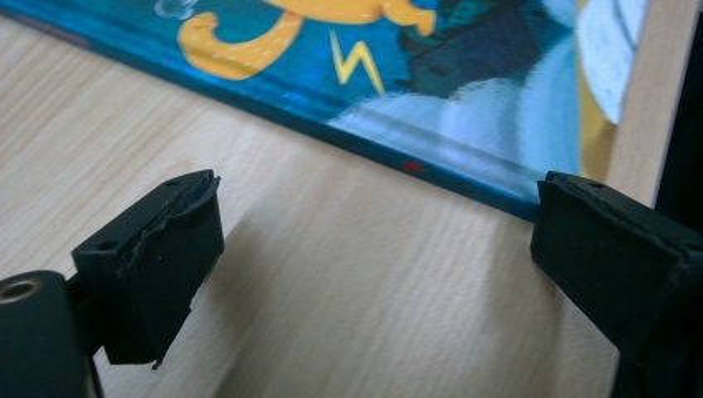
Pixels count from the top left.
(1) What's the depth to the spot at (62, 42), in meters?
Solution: I'd say 0.13 meters.
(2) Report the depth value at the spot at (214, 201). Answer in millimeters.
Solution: About 82 millimeters from the camera.
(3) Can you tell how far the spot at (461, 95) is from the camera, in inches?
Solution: That's 5 inches.
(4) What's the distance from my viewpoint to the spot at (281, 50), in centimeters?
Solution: Estimated at 12 centimeters.
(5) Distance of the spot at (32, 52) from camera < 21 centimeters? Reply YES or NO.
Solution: YES
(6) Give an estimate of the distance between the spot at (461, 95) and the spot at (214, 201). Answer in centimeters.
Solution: About 8 centimeters apart.
